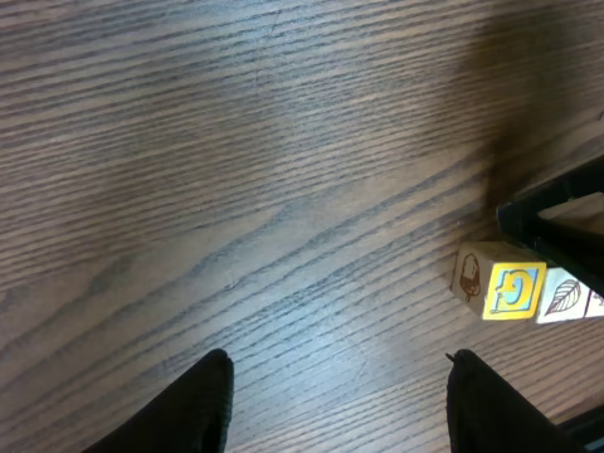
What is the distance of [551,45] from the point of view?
7.26 inches

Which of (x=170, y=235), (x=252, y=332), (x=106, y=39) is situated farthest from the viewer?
(x=252, y=332)

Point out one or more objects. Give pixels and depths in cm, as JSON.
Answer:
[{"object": "end block", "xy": [503, 288], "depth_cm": 18.4}]

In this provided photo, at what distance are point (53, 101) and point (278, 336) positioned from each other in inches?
5.45

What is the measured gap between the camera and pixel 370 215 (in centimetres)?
19.5

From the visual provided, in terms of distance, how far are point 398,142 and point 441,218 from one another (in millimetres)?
46

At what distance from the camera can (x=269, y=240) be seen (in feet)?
0.626

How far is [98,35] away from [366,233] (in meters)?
0.136

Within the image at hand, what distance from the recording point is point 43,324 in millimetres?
185

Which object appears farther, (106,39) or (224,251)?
(224,251)

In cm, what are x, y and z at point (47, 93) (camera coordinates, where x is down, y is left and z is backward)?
(-5.0, 9.5, -16.0)

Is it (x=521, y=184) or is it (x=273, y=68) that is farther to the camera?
(x=521, y=184)

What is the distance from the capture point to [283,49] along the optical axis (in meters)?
0.167

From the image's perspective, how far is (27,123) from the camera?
161 mm

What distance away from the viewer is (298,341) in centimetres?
20.9

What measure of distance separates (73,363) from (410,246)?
0.167 m

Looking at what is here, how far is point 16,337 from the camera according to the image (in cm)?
18.5

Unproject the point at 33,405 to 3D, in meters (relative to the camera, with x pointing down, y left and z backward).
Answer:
(0.082, 0.122, -0.195)
